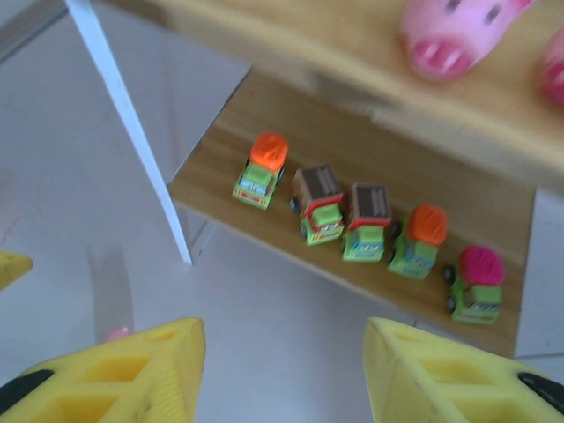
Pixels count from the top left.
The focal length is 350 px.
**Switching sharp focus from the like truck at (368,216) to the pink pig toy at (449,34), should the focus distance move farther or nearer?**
nearer

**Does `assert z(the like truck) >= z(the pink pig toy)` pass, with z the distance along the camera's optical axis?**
yes

